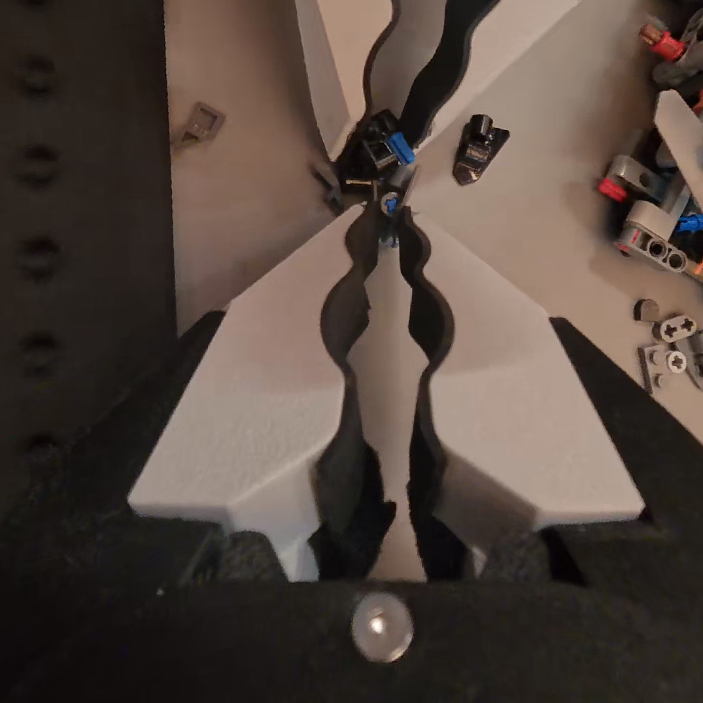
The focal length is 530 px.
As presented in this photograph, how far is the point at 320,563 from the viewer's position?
0.16m

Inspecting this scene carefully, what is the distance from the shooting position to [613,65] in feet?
0.56

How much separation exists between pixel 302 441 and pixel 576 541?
36 mm

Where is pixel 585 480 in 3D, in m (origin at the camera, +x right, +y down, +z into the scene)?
(0.030, 0.016, 0.069)

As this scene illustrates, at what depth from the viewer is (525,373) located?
3.25 inches

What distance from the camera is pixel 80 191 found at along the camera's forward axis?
0.412 feet

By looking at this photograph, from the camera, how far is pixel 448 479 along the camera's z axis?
0.241 feet

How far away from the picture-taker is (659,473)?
0.07m

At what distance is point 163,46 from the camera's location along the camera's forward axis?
139 mm

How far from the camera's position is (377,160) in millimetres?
137

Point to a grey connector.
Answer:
(392, 201)

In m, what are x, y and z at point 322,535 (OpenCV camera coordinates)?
(-0.007, 0.049, 0.161)
